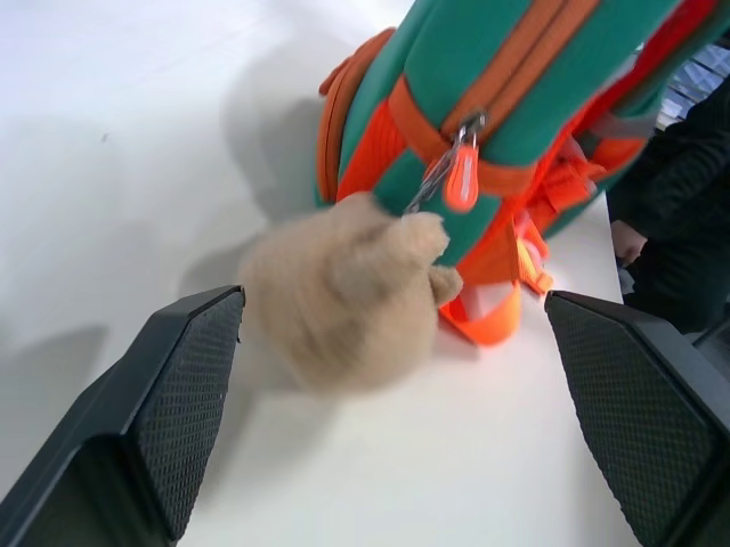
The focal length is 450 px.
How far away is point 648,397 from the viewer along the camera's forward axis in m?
0.069

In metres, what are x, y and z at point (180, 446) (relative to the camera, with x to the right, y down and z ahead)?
(-0.029, 0.027, 0.070)

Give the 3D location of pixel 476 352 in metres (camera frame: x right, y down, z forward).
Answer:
(0.064, 0.044, 0.258)

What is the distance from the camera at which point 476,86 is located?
0.141 m

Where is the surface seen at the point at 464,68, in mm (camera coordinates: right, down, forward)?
(31, -65, 140)

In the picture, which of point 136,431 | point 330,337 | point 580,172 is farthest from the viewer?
point 580,172

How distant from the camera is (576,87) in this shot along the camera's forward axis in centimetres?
13.4

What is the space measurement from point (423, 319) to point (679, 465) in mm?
76

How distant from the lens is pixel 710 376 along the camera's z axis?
6.5 cm

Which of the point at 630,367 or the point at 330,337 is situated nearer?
the point at 630,367

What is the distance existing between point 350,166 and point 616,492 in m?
0.152

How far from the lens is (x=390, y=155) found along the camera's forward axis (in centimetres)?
17.3

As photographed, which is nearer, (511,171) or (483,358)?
(511,171)

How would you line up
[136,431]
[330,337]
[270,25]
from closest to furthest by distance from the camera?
[136,431] < [330,337] < [270,25]

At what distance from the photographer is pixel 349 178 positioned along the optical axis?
19.3 cm

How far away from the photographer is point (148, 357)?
0.224 ft

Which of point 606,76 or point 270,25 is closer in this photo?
point 606,76

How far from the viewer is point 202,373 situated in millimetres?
79

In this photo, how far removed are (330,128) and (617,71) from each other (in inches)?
4.87

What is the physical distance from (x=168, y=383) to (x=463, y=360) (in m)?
0.206

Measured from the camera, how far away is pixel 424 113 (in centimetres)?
15.5

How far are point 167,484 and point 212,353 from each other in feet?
0.082
